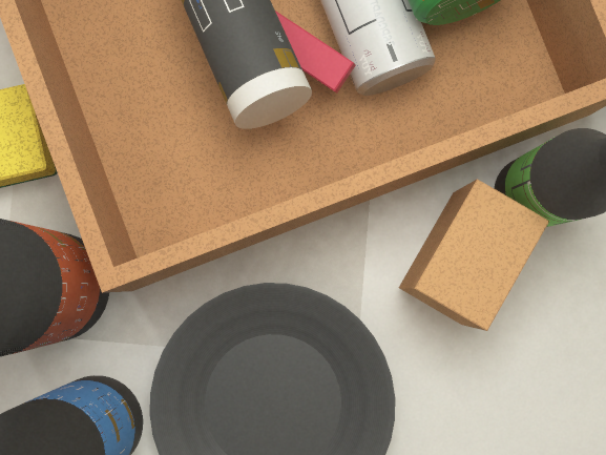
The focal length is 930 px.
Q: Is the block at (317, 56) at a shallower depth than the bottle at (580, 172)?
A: nope
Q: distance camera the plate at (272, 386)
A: 73.9 centimeters
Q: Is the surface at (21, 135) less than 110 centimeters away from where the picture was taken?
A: yep
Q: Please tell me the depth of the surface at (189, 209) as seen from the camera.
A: 74.8 centimeters
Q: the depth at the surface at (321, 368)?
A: 74.1 centimeters
